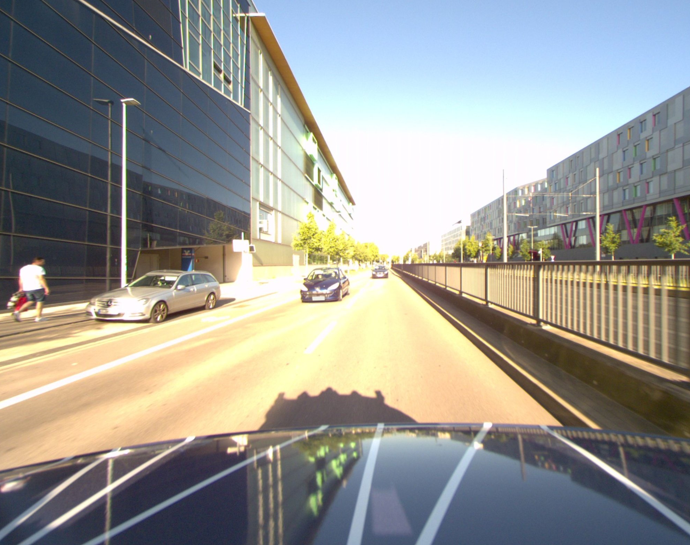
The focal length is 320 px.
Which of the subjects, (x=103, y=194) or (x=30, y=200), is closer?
(x=30, y=200)

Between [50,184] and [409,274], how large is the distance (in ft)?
75.6

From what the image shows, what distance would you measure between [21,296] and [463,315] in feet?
39.3

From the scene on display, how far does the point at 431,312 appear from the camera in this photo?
404 inches

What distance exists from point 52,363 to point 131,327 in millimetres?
3317

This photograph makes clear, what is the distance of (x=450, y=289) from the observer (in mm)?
11025

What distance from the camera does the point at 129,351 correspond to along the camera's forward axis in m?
7.33

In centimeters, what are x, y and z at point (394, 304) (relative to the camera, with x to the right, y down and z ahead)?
(209, 130, 1256)

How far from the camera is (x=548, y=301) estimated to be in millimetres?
4146

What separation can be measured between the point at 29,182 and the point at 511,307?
593 inches

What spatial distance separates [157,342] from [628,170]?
76.1 metres

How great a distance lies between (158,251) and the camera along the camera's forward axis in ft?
67.1

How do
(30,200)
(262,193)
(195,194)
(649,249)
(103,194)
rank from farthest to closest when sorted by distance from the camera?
(649,249) → (262,193) → (195,194) → (103,194) → (30,200)

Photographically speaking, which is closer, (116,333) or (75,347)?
(75,347)

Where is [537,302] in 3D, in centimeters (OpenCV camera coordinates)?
(299, 47, 456)

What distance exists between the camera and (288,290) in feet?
71.5

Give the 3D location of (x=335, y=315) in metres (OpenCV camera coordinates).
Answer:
(-0.24, 1.43, 10.66)

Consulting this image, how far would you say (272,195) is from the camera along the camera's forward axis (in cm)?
3366

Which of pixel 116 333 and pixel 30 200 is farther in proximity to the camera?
pixel 30 200

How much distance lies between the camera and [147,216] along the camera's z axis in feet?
54.8

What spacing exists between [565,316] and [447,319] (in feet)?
14.9

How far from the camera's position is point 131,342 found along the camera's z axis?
8.29 meters

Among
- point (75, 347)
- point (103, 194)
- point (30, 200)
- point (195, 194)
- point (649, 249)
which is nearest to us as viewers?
point (75, 347)
